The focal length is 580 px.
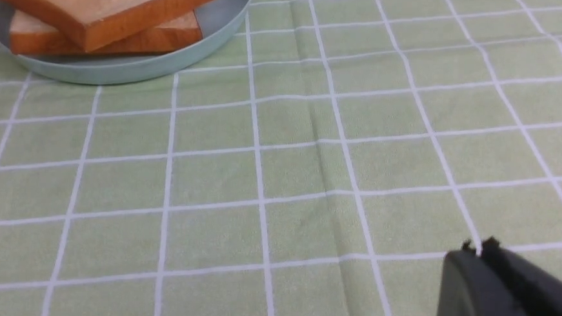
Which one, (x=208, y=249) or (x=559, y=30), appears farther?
(x=559, y=30)

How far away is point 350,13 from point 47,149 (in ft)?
0.734

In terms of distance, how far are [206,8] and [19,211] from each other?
201 millimetres

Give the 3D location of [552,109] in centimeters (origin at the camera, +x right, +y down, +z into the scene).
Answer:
(14.8, -2.7, 33.0)

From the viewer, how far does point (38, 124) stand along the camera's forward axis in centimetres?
33.9

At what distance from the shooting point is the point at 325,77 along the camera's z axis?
0.361m

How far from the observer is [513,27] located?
0.391m

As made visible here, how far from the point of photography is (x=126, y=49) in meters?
0.370

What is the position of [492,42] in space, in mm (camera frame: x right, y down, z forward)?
(134, -74, 381)

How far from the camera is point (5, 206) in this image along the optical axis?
0.294 meters

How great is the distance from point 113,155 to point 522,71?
0.799ft

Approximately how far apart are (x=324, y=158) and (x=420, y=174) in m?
0.049

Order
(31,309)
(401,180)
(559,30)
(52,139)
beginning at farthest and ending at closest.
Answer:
(559,30) > (52,139) > (401,180) > (31,309)

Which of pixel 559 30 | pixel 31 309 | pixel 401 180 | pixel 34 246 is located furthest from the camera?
pixel 559 30

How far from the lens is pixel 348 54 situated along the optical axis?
1.239ft

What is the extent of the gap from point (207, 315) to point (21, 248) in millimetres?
100

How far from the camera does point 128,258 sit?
268mm

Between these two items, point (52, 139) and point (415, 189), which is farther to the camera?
point (52, 139)

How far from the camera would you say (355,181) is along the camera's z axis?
0.976ft

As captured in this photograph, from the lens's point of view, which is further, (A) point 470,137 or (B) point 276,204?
(A) point 470,137

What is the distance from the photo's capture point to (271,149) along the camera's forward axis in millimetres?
317

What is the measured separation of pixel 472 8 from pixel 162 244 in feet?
0.897

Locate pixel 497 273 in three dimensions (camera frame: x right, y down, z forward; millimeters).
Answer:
(36, 19, 99)
